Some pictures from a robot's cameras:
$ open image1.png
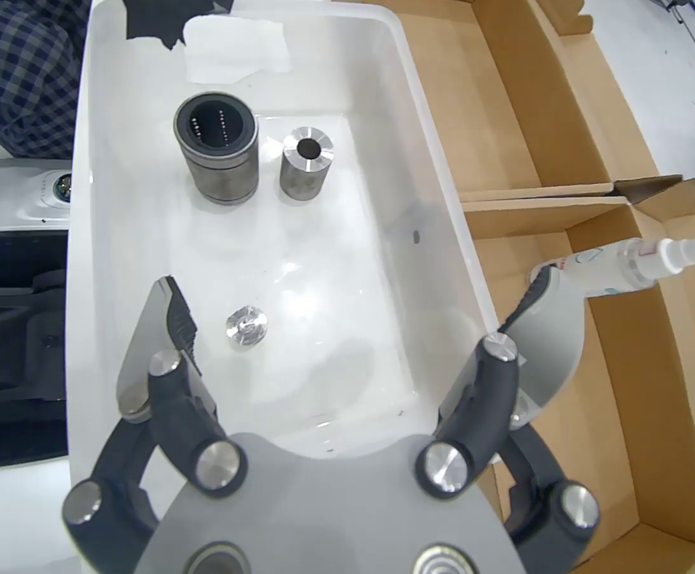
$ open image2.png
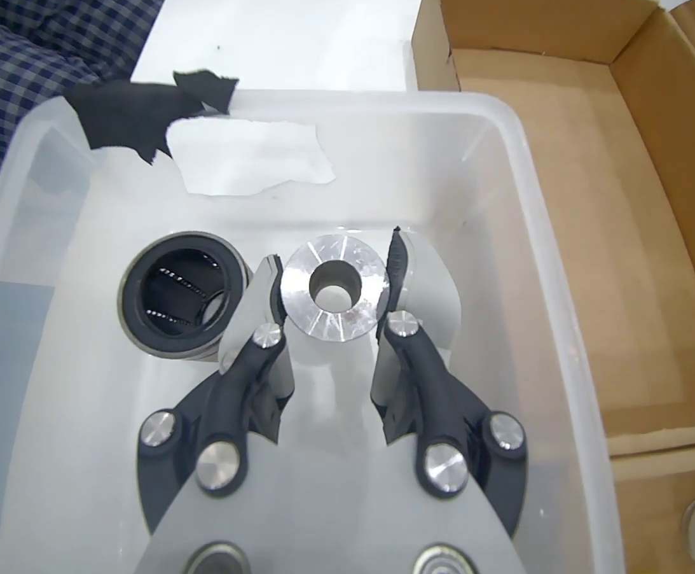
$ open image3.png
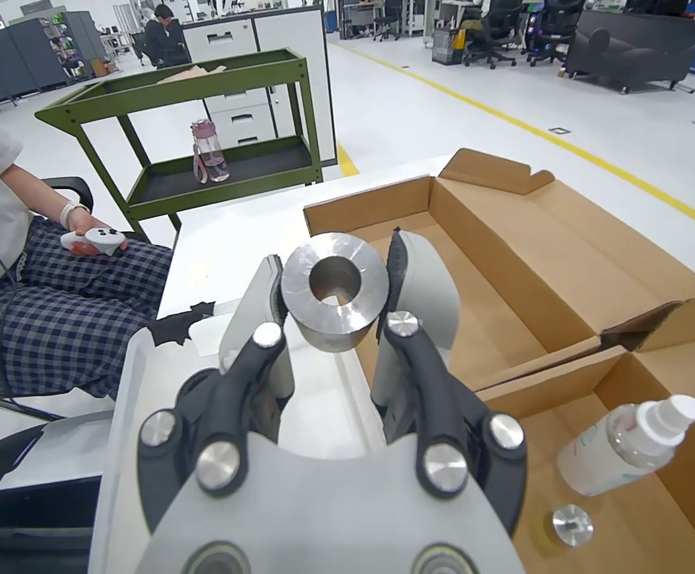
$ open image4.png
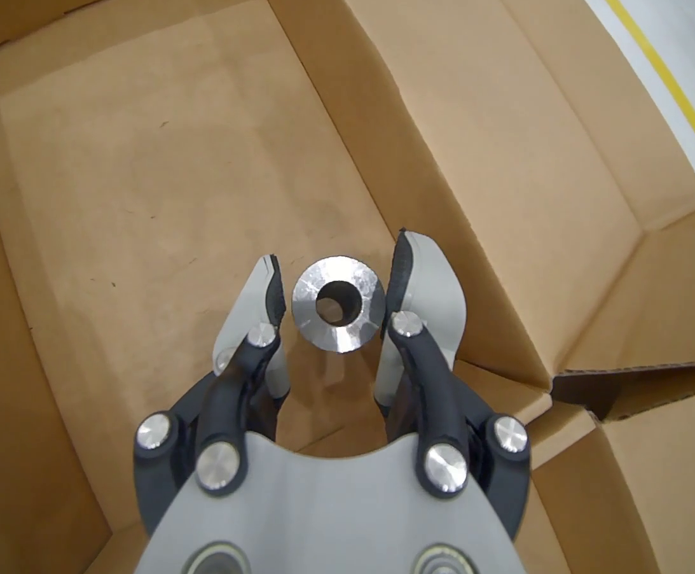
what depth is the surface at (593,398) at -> 115 mm
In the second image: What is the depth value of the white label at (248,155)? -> 135 mm
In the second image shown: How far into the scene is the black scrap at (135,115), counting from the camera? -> 109 mm
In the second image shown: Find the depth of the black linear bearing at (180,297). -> 147 mm
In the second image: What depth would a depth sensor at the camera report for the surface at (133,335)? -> 112 mm
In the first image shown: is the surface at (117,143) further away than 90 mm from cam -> yes
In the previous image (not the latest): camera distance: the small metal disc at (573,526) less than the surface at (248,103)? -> yes
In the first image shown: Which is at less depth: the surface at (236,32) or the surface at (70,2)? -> the surface at (236,32)
